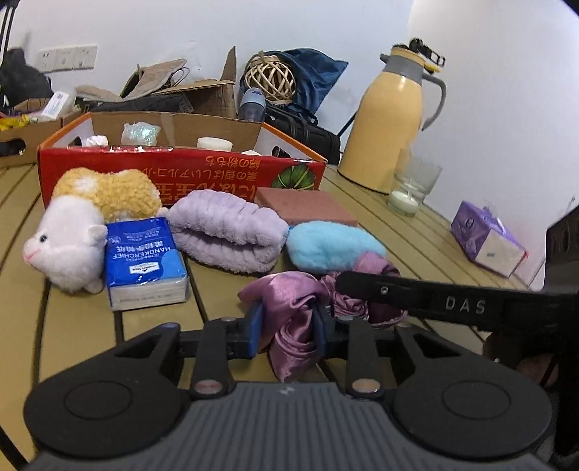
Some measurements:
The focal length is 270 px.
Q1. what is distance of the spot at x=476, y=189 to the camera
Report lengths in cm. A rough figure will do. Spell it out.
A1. One hundred fourteen centimetres.

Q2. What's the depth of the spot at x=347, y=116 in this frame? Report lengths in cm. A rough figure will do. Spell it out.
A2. One hundred twenty-three centimetres.

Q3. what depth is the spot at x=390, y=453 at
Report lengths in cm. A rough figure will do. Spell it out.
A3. Four centimetres.

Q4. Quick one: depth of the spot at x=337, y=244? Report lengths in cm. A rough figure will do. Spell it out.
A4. Twenty centimetres.

